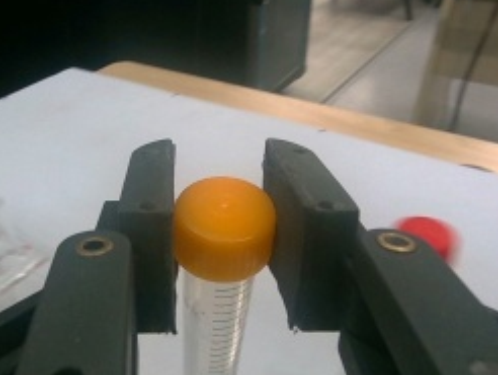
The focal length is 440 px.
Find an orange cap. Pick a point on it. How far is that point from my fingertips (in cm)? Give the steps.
Where the fingertips would meet: pixel (222, 208), depth ≈ 11.2 cm
Orange cap: pixel (225, 207), depth ≈ 9.0 cm
Forward = object depth − fingertip depth = 9.0 − 11.2 = -2.2 cm
Right of the fingertips ≈ -0.1 cm
Down from the fingertips ≈ -0.1 cm
Total distance = √(forward² + right² + down²) = √((-2.2)² + (-0.1)² + (-0.1)²) = 2.2 cm
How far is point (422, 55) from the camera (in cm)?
258.5
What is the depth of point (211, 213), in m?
0.09
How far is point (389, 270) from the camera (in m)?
0.07
